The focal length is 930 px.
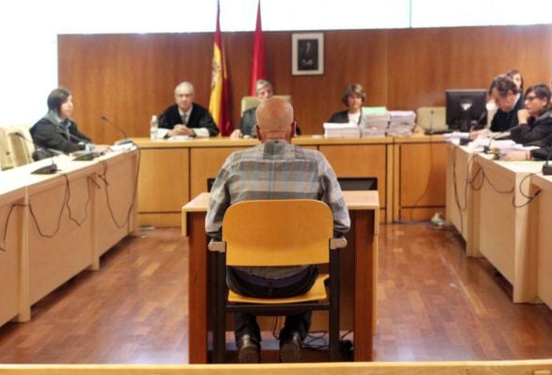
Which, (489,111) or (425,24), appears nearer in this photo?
(489,111)

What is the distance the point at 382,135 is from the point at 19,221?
4321mm

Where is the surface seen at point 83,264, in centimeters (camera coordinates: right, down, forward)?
(-130, 52, 629)

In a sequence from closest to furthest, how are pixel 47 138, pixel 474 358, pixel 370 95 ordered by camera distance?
pixel 474 358, pixel 47 138, pixel 370 95

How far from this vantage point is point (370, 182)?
4.50 m

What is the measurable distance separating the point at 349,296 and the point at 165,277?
2.16 meters

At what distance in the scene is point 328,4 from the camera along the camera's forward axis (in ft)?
36.7

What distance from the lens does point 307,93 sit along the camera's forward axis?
33.3 ft

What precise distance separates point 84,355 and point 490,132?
15.2ft

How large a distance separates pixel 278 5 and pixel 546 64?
3226 millimetres

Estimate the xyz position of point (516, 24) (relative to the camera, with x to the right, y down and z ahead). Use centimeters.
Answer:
(276, -187, 1070)

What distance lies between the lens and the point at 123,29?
11.3 m

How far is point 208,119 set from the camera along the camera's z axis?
906 centimetres

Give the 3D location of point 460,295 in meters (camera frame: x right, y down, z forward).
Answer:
(1.12, 0.66, 5.70)

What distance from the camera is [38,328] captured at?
4999 mm

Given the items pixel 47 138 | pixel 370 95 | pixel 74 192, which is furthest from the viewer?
pixel 370 95

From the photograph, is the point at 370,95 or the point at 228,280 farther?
the point at 370,95

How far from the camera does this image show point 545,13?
11.0 metres

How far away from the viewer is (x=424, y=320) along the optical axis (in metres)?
5.09

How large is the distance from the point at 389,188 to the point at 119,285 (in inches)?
131

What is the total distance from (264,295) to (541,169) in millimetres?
2512

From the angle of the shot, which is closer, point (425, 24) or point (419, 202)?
point (419, 202)

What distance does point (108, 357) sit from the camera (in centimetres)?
445
